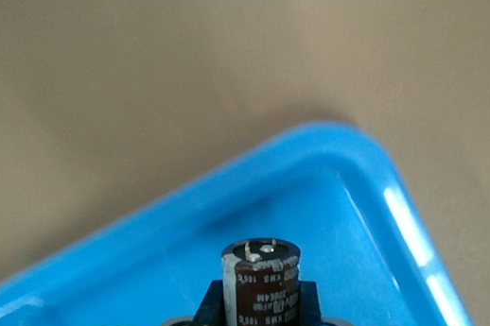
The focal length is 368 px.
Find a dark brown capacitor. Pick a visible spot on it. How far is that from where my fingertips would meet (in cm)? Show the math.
Where the fingertips would meet: at (263, 315), depth ≈ 16.4 cm
Dark brown capacitor: at (261, 310), depth ≈ 12.8 cm
Forward = object depth - fingertip depth = 12.8 - 16.4 = -3.6 cm
Right of the fingertips ≈ 0.2 cm
Down from the fingertips ≈ -1.6 cm
Total distance = sqrt(forward^2 + right^2 + down^2) = sqrt((-3.6)^2 + 0.2^2 + (-1.6)^2) = 3.9 cm
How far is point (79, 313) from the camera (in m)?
0.221
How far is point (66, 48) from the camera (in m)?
0.202
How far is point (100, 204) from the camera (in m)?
0.213
